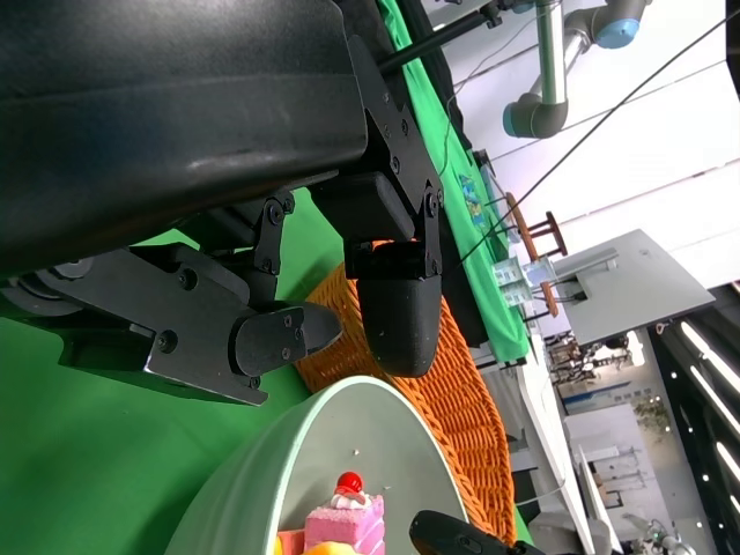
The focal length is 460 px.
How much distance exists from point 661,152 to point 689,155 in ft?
0.350

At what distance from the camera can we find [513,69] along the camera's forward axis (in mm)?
1738

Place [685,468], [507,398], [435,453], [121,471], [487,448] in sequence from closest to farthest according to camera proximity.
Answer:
[121,471] < [435,453] < [487,448] < [507,398] < [685,468]

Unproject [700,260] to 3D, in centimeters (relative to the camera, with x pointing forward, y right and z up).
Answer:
(199.0, 143.6, 7.9)

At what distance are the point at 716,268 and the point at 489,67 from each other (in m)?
1.364

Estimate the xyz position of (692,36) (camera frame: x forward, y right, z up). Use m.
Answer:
(1.637, 1.152, 0.889)

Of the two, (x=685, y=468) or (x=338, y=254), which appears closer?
(x=338, y=254)

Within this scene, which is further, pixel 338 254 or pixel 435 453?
pixel 338 254

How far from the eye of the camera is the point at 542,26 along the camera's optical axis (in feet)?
4.105

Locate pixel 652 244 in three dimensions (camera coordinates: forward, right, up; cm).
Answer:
(145.7, 89.3, 11.1)

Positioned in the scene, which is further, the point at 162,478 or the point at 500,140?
the point at 500,140

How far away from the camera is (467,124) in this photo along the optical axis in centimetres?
187.0

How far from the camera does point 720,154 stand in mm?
1764

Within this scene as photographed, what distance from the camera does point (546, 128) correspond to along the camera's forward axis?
4.649ft

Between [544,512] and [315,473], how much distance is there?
1.523 metres

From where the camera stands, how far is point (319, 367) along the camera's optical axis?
327 mm

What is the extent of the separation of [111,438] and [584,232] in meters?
2.057

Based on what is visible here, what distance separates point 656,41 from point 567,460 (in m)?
1.532

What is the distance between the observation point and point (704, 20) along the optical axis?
5.276 feet

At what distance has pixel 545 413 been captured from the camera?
1.239 m

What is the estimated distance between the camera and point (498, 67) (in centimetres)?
174.0

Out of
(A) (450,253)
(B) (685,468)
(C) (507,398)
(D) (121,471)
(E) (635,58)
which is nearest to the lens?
(D) (121,471)

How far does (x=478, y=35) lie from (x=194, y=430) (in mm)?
1833
